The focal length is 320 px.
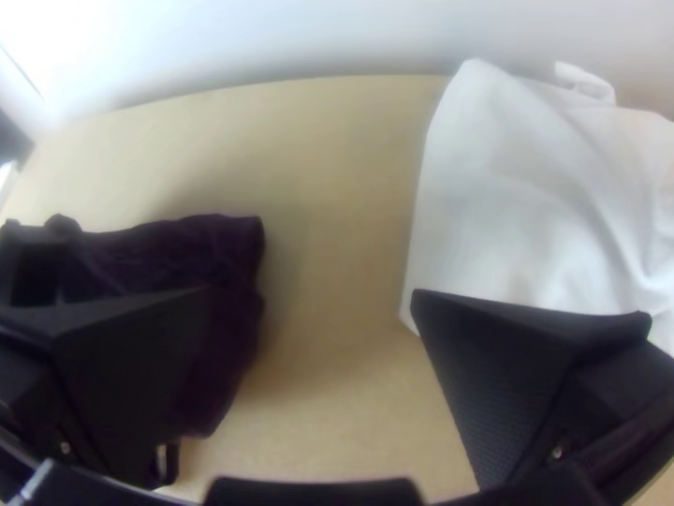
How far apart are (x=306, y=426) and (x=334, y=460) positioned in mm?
30

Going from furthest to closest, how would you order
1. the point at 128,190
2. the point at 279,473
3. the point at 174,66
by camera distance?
the point at 174,66, the point at 128,190, the point at 279,473

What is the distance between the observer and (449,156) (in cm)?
20.2

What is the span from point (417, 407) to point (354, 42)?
1.713ft

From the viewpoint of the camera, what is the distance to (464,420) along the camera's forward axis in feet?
0.24

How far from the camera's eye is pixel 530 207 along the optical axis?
165 millimetres

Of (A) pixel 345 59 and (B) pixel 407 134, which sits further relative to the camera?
(A) pixel 345 59

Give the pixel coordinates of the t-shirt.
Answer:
[183,249]

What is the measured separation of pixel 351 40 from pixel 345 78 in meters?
0.20

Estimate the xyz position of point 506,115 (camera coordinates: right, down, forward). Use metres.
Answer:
(0.119, -0.090, 0.184)

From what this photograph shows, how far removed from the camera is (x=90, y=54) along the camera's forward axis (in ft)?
1.70

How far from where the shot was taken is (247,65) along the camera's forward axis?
1.747 feet

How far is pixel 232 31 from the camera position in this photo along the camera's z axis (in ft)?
1.51

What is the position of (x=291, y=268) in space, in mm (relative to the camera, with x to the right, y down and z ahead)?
(-34, 12, 240)

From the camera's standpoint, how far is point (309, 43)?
1.540 feet

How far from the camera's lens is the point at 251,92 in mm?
347

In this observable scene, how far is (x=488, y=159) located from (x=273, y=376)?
0.20m
